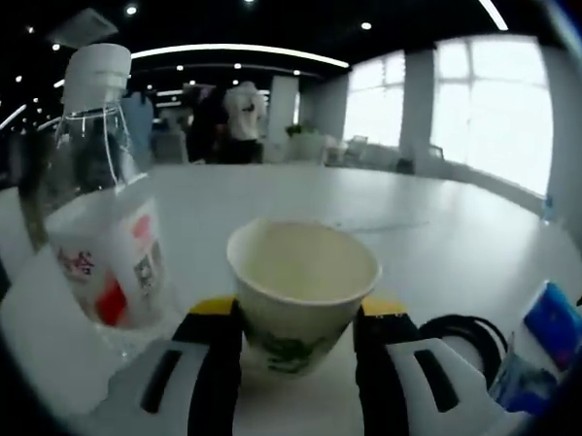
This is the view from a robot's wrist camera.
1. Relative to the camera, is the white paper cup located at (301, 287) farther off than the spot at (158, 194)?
No
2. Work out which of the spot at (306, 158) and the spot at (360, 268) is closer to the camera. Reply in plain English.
For the spot at (306, 158) versus the spot at (360, 268), closer to the camera is the spot at (360, 268).
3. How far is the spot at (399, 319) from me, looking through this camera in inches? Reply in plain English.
The distance between the camera and the spot at (399, 319) comes out to 3.0 inches.
